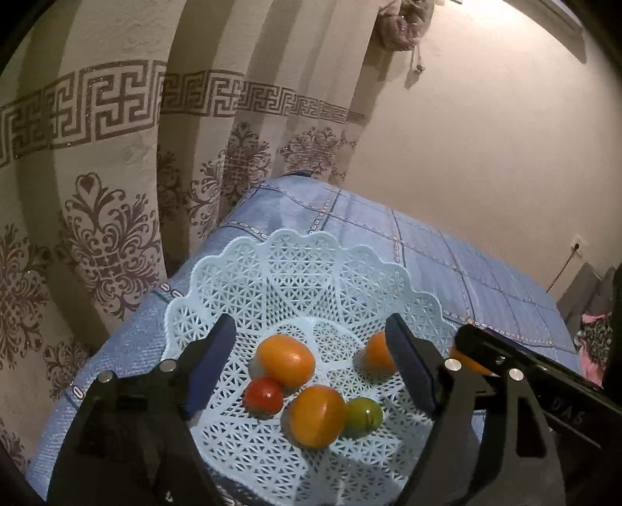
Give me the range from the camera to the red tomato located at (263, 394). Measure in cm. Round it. 13 cm.
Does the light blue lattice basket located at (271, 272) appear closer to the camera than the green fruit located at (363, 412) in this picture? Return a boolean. False
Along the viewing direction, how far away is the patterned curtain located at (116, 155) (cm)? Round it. 11 cm.
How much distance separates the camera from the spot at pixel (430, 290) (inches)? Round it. 12 in.
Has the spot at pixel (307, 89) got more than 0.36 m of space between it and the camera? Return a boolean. True
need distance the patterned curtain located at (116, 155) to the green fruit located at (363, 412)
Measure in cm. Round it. 23 cm.
